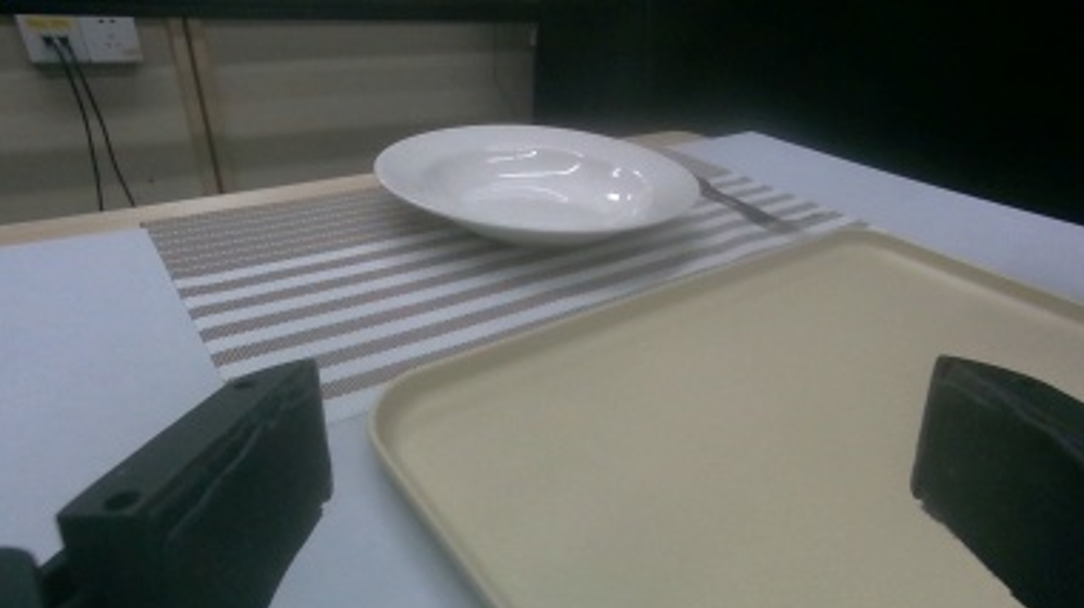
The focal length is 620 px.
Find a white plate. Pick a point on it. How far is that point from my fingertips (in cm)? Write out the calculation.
Where the fingertips would meet: at (609, 384), depth: about 11.4 cm
White plate: at (537, 184), depth: about 47.0 cm
Ahead = object depth - fingertip depth = 47.0 - 11.4 = 35.6 cm
Right of the fingertips: about -2.4 cm
Down from the fingertips: about -12.8 cm
Distance = sqrt(ahead^2 + right^2 + down^2) = sqrt(35.6^2 + (-2.4)^2 + (-12.8)^2) = 37.9 cm
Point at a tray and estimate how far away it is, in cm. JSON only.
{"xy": [651, 458], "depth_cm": 23.4}
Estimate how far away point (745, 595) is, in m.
0.19
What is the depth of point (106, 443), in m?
0.22
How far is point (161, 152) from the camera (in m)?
1.29
